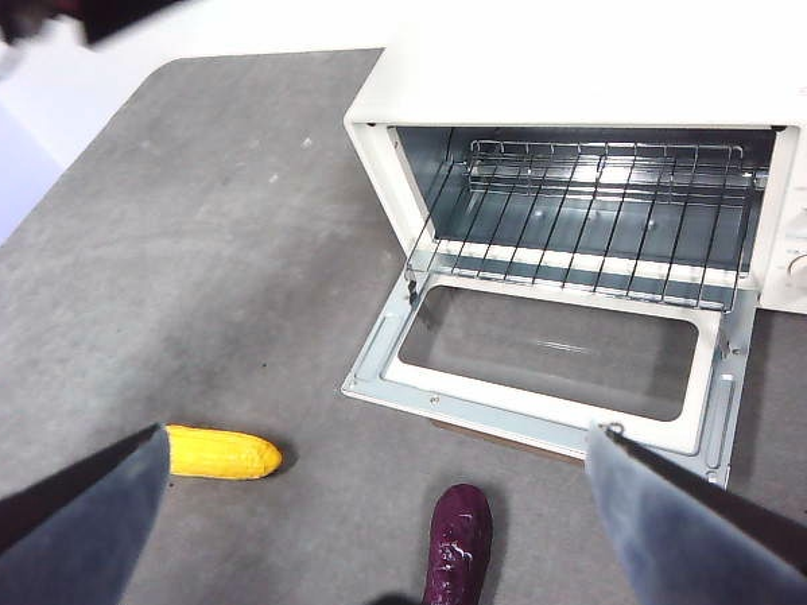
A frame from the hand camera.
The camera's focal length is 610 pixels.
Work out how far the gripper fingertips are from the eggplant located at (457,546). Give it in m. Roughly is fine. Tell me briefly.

The eggplant located at (457,546) is located 0.31 metres from the end effector's fingertips.

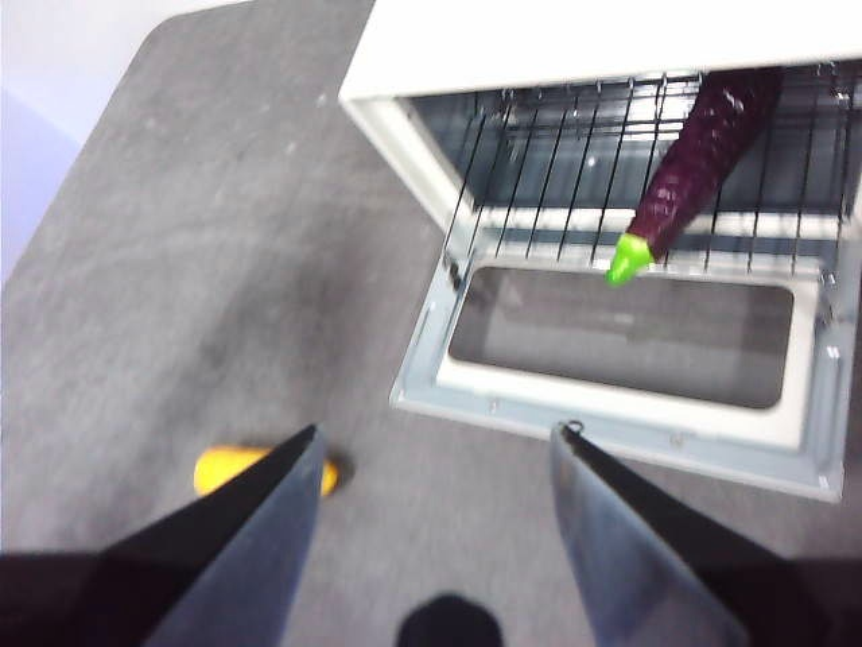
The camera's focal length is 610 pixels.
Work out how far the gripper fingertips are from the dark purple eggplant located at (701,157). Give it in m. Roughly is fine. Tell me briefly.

The dark purple eggplant located at (701,157) is located 0.28 metres from the end effector's fingertips.

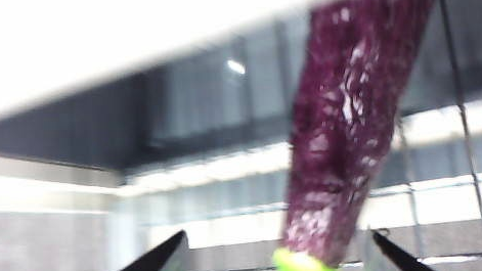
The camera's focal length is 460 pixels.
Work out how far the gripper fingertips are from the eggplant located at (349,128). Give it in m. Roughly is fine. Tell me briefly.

The eggplant located at (349,128) is located 0.04 metres from the end effector's fingertips.

